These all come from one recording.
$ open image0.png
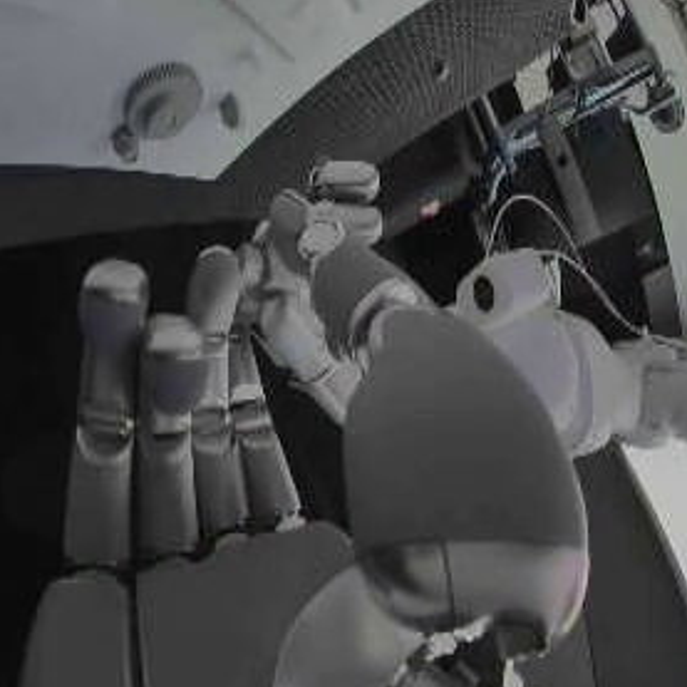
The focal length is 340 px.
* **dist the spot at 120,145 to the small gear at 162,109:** 4.2 cm
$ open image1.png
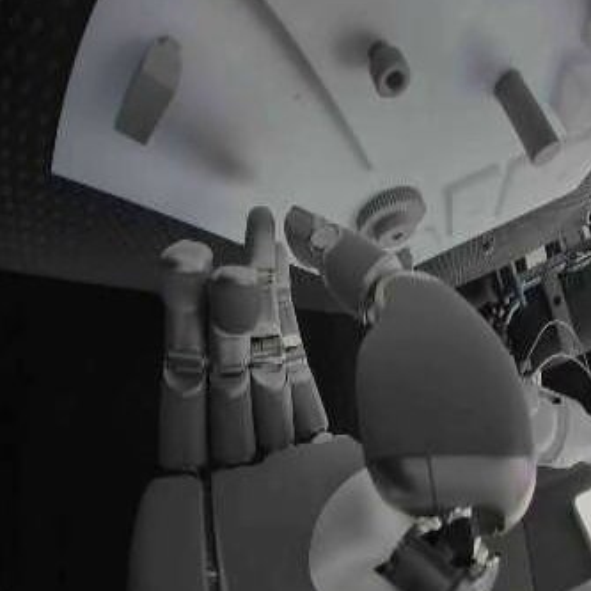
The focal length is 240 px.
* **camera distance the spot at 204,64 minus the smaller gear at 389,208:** -9.5 cm
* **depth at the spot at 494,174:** 14.4 cm
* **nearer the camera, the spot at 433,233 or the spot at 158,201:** the spot at 158,201
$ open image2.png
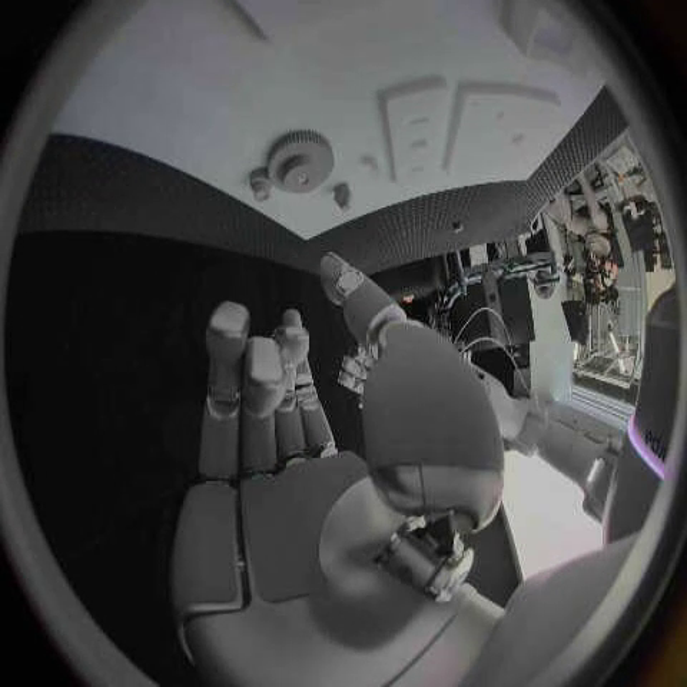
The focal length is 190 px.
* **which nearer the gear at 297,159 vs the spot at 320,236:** the gear at 297,159
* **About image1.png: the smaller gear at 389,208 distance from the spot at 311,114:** 9.3 cm
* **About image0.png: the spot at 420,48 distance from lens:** 32.9 cm
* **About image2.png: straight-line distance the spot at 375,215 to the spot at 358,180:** 10.0 cm
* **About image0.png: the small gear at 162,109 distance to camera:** 19.1 cm
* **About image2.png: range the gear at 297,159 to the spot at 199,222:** 14.3 cm
